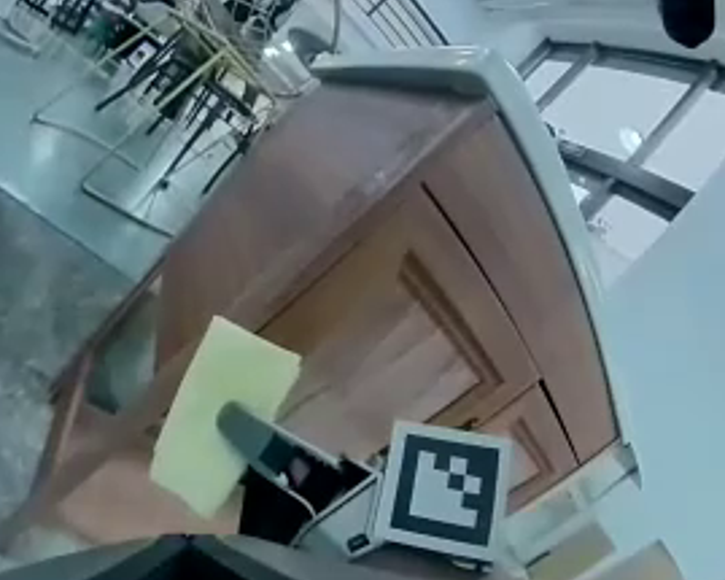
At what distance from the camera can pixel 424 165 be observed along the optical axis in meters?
0.289

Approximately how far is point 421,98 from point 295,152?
0.179m

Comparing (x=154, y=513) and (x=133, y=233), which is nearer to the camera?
(x=154, y=513)

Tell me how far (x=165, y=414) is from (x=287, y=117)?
0.460 metres

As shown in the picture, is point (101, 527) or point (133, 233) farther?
point (133, 233)

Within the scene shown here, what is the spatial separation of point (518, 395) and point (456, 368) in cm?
10.0

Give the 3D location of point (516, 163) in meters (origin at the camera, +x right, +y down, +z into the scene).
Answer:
(0.114, -0.090, 0.315)

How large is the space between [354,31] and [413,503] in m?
6.679

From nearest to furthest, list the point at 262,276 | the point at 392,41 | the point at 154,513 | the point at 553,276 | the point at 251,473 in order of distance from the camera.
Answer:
the point at 251,473 → the point at 262,276 → the point at 553,276 → the point at 154,513 → the point at 392,41

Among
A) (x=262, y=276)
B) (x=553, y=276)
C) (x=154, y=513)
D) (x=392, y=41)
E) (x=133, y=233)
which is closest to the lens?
(x=262, y=276)

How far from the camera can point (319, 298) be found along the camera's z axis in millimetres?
309

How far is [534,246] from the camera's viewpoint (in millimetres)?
360

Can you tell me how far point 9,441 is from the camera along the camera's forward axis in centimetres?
45.2

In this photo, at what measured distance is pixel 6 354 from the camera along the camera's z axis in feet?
1.816

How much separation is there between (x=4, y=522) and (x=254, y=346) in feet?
1.584

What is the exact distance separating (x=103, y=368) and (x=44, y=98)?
96.5cm

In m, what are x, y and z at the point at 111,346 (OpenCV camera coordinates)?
(-0.398, 0.090, 0.570)

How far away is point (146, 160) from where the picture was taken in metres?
1.268

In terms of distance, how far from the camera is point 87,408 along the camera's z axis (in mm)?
506

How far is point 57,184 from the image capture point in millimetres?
619

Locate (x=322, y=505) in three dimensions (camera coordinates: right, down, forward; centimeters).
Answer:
(-1.6, 12.5, 22.5)

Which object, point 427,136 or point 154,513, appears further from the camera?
point 154,513

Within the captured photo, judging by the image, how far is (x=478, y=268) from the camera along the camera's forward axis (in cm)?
35.0
